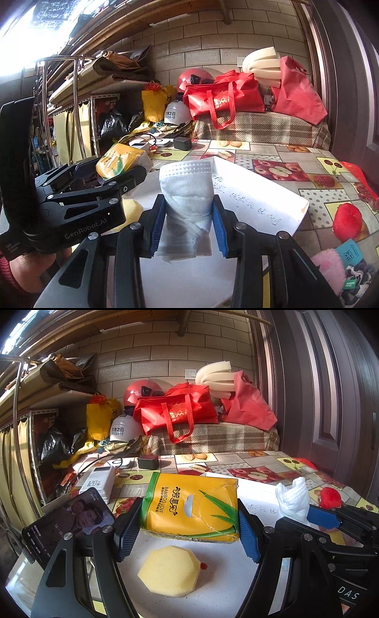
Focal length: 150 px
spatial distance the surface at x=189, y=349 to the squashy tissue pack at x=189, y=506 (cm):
115.5
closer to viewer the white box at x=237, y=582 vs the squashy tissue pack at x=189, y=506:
squashy tissue pack
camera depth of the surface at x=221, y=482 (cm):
10.8
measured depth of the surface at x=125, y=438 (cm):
74.2
